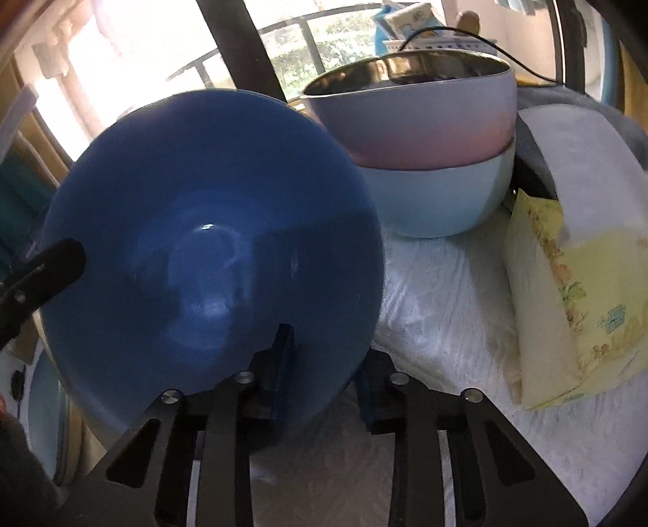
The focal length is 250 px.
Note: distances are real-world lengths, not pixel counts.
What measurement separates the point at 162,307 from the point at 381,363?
0.135 m

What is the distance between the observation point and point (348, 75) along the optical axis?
0.130m

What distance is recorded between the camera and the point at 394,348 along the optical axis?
11.5 cm

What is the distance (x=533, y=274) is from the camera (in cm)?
7.6

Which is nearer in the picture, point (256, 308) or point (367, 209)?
point (367, 209)

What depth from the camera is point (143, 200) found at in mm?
118

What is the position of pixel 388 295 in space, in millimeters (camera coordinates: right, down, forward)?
(38, 17, 135)

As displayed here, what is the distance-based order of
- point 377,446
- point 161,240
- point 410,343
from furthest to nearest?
point 161,240, point 410,343, point 377,446

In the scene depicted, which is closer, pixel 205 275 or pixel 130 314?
pixel 130 314

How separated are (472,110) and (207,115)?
0.116m

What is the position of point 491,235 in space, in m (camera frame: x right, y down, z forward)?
(0.108, -0.019, 0.131)

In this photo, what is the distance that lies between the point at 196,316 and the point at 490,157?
0.599 feet

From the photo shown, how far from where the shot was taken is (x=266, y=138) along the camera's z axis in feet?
0.351

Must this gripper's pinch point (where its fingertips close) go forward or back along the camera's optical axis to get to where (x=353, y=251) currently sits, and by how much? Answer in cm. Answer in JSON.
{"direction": "back", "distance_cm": 2.4}

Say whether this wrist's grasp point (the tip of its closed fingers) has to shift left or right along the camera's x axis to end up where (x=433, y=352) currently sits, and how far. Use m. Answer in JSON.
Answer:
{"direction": "right", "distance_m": 0.053}

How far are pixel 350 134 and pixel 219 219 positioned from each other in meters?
0.101

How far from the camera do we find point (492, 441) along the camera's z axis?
4.5cm

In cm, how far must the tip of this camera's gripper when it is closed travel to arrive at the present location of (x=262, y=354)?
4.5

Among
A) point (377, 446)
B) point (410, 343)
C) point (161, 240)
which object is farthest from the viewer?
point (161, 240)

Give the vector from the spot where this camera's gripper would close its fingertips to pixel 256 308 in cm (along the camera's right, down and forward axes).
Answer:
(-4.0, -1.0, 1.8)

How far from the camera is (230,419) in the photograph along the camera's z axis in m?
0.056

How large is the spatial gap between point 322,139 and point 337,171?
1.5 cm

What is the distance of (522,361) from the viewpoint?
81 mm

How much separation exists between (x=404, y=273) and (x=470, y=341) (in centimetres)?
5.5

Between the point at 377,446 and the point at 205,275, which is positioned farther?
the point at 205,275

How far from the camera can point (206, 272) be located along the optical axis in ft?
0.501

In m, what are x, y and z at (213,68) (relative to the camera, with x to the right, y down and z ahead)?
(-0.710, -1.302, 1.158)
